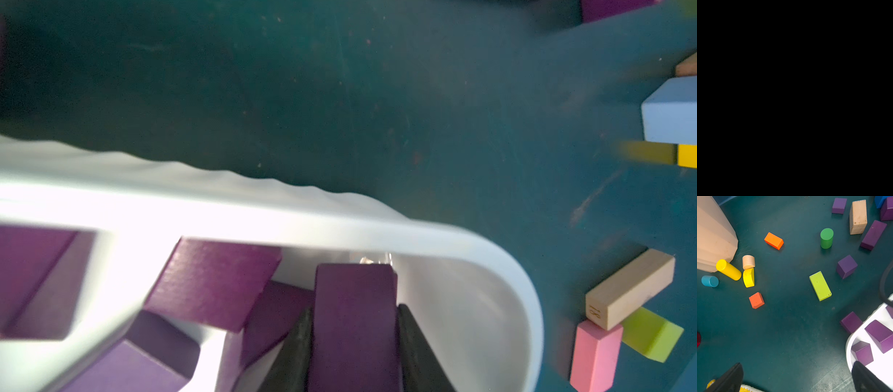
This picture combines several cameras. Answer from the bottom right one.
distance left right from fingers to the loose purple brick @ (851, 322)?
Right by 105 mm
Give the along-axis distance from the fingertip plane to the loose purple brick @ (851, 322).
Roughly 111 mm
